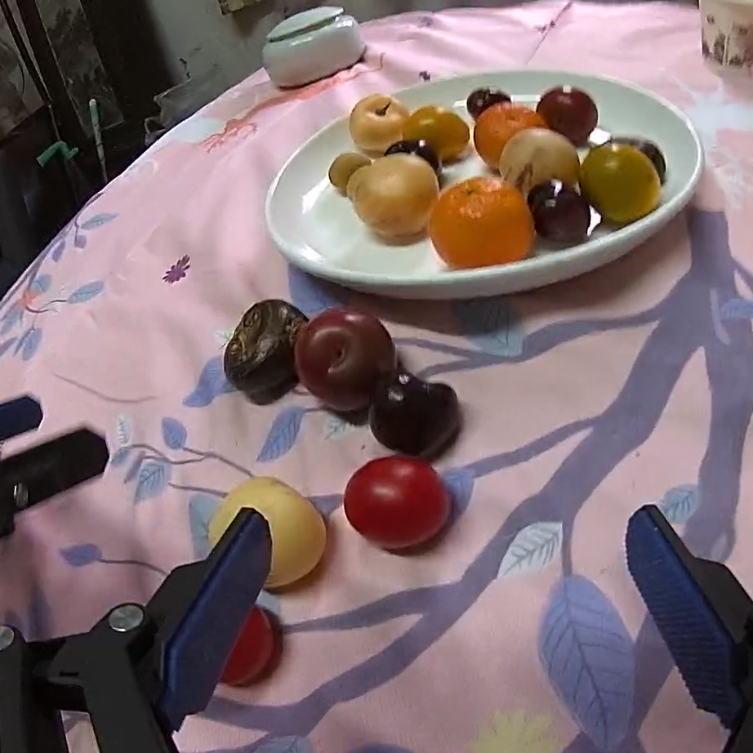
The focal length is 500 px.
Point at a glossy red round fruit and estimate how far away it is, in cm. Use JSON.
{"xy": [398, 503], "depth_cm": 14.6}
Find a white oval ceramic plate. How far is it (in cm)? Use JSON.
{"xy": [328, 246], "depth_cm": 26.7}
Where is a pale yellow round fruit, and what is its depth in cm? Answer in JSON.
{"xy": [296, 532], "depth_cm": 14.1}
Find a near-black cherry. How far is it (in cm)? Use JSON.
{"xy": [414, 415], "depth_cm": 17.0}
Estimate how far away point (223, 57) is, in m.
1.259
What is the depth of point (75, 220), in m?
0.420
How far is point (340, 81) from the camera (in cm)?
50.1
